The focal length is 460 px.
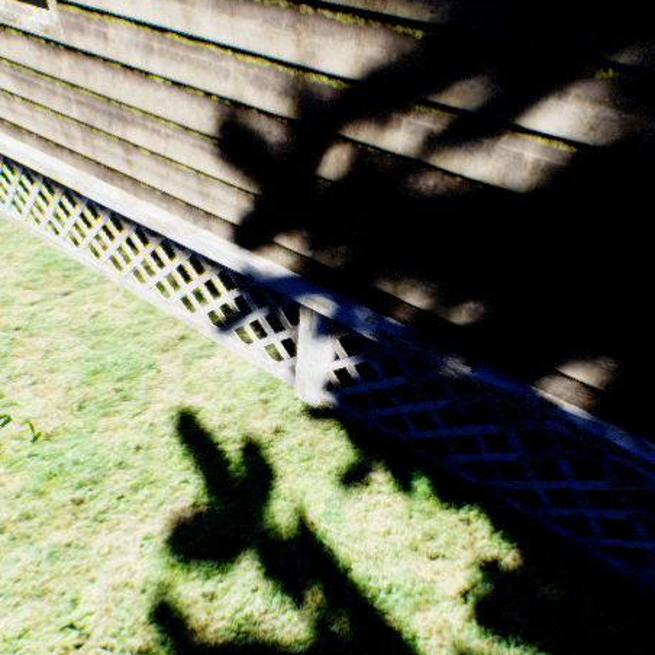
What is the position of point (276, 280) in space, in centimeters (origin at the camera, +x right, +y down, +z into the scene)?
(-31, -28, 280)

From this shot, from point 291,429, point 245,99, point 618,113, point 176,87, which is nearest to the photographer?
point 618,113

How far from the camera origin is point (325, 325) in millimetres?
2918

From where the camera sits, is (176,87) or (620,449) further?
(176,87)

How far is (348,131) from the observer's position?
2172 millimetres

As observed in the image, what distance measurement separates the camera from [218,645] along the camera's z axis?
2.22m

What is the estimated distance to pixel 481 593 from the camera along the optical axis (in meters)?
2.54

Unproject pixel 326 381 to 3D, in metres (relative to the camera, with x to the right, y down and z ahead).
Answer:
(-0.01, 0.41, 3.40)

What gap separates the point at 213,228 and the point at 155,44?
1018 mm

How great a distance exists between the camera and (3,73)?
3504mm

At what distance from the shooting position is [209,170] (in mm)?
2805

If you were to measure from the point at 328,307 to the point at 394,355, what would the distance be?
53cm

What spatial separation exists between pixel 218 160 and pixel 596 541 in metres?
3.12

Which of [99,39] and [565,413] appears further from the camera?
[99,39]

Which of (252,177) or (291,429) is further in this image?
(291,429)

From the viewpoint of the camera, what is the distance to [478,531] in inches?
111

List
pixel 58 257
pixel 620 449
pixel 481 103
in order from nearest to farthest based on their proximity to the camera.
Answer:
pixel 481 103
pixel 620 449
pixel 58 257

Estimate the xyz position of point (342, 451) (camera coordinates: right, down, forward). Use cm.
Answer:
(10, 86, 317)

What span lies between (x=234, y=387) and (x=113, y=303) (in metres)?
1.49

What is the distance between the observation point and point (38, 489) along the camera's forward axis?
9.00 ft

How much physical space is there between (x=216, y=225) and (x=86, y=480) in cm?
180

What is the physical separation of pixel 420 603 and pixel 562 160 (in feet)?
7.45

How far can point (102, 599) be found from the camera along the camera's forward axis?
233cm
